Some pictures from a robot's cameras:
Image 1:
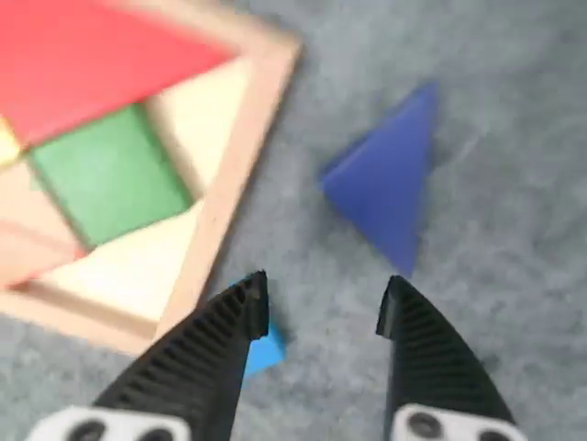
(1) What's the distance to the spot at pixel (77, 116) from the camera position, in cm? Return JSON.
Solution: {"result_cm": 12.1}
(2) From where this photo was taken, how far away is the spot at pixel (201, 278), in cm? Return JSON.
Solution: {"result_cm": 13.9}
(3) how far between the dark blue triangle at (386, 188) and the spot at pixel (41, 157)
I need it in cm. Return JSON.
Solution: {"result_cm": 10.4}
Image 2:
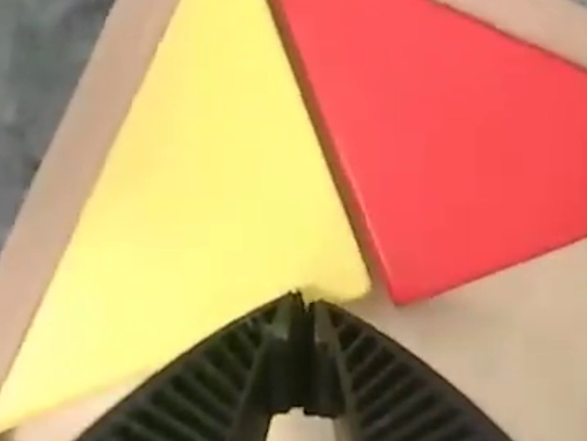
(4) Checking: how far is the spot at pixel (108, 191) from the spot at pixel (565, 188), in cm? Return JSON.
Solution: {"result_cm": 7.6}
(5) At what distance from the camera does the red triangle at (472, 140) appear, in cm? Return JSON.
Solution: {"result_cm": 12.0}
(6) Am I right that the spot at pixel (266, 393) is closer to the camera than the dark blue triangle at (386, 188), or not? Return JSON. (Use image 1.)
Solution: {"result": false}
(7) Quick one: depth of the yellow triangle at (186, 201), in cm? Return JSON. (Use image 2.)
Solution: {"result_cm": 12.4}
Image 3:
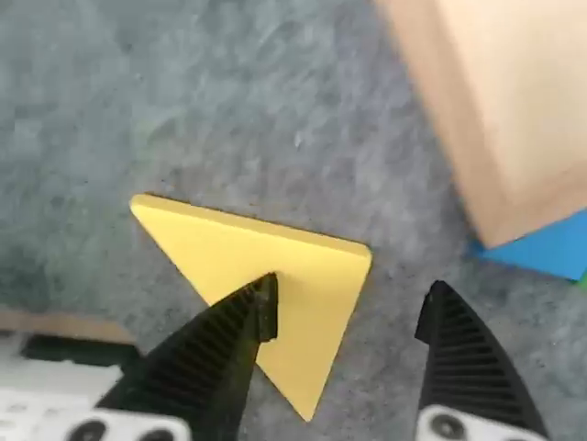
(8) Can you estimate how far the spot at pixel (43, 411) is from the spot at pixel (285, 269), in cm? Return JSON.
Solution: {"result_cm": 8.3}
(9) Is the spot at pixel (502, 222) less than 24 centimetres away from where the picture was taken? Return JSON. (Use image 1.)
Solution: {"result": true}
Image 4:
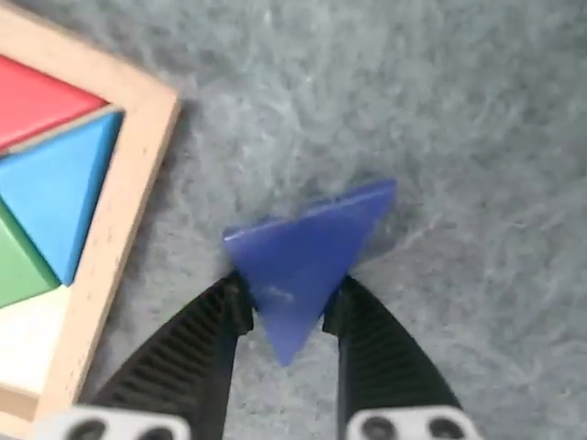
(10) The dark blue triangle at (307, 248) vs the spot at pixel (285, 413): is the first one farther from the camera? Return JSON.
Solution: {"result": false}
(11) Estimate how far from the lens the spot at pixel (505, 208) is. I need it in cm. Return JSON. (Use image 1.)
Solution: {"result_cm": 14.1}
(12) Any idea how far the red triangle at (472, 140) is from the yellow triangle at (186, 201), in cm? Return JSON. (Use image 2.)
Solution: {"result_cm": 4.9}
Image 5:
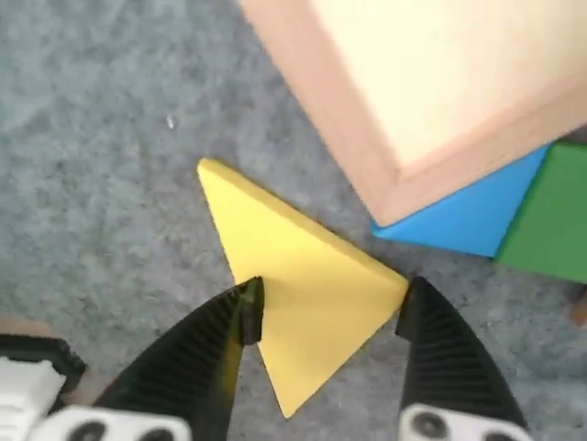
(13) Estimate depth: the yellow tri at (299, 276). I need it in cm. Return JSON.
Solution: {"result_cm": 11.8}
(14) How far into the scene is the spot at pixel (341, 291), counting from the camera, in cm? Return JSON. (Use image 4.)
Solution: {"result_cm": 11.3}
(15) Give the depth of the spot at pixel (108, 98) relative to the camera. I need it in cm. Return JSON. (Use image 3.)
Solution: {"result_cm": 10.5}
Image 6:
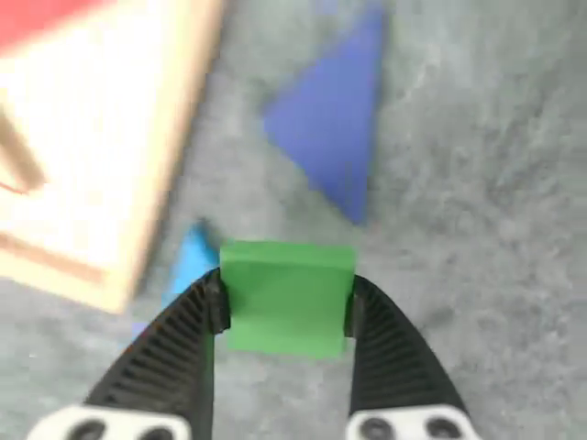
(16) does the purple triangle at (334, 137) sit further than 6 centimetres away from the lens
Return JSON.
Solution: {"result": true}
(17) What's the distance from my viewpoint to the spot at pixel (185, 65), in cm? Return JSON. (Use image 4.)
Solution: {"result_cm": 9.9}
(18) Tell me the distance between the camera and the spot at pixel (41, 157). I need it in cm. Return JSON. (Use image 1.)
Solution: {"result_cm": 12.3}
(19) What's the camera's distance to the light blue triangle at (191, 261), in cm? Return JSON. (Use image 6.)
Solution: {"result_cm": 14.3}
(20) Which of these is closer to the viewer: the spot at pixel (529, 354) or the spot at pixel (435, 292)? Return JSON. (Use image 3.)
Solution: {"result": "spot at pixel (435, 292)"}
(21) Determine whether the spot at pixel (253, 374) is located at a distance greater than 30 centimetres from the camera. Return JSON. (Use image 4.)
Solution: {"result": false}
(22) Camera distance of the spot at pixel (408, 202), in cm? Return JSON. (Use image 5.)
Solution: {"result_cm": 10.4}
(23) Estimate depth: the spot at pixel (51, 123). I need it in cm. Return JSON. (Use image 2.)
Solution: {"result_cm": 13.4}
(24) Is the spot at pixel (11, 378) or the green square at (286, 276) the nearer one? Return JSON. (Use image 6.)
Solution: {"result": "green square at (286, 276)"}
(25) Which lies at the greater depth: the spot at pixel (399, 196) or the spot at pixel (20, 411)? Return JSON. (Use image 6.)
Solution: {"result": "spot at pixel (20, 411)"}
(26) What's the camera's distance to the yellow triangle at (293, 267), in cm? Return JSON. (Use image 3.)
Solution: {"result_cm": 11.7}
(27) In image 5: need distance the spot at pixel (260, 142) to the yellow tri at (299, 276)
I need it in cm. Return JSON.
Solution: {"result_cm": 3.9}
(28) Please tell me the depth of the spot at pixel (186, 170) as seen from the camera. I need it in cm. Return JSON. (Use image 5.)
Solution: {"result_cm": 11.0}
